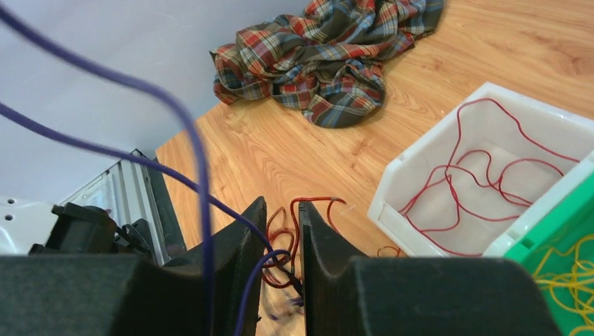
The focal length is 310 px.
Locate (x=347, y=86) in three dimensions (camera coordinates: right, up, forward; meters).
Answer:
(0.078, 0.125, 0.469)

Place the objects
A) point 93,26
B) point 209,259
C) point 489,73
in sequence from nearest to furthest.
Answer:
point 209,259, point 489,73, point 93,26

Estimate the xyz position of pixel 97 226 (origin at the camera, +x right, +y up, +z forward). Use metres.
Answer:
(-0.232, -0.069, 0.354)

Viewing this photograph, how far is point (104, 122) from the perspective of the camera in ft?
1.96

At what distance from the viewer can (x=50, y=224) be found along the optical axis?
1.060 ft

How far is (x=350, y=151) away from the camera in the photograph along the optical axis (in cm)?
43.2

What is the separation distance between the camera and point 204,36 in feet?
1.95

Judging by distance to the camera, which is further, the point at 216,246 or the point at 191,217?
the point at 191,217

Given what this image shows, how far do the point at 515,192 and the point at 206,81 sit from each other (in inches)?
22.38

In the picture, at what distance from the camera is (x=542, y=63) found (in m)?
0.40

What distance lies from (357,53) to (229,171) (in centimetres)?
27.4

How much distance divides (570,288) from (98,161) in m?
0.75

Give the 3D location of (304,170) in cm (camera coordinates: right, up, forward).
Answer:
(1.1, -0.4, 44.3)

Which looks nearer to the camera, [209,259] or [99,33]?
[209,259]

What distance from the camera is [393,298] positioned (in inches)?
1.23

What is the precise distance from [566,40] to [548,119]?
0.731 feet

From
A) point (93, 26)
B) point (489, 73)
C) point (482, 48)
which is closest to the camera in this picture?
point (489, 73)

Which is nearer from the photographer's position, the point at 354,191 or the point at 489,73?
the point at 354,191

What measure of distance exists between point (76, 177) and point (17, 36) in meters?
0.28

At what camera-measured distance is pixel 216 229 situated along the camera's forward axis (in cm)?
44.2

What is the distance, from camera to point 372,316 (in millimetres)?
30

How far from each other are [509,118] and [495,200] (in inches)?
3.31

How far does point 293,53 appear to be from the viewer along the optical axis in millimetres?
517
